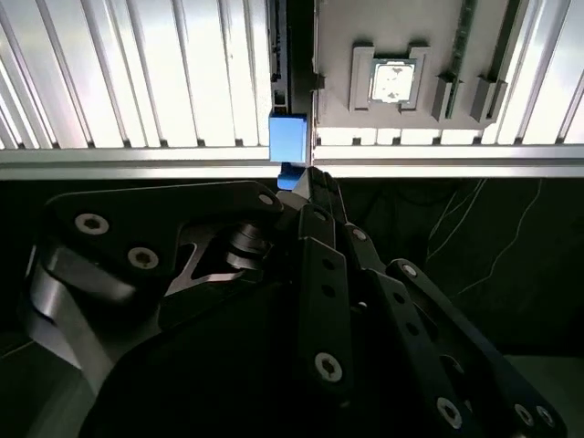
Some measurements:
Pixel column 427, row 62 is 1.6 cm above the table.
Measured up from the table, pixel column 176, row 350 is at 31.0 cm.
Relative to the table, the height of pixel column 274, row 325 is 29.7 cm.
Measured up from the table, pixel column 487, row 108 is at 3.2 cm.
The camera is 34.9 cm above the table.
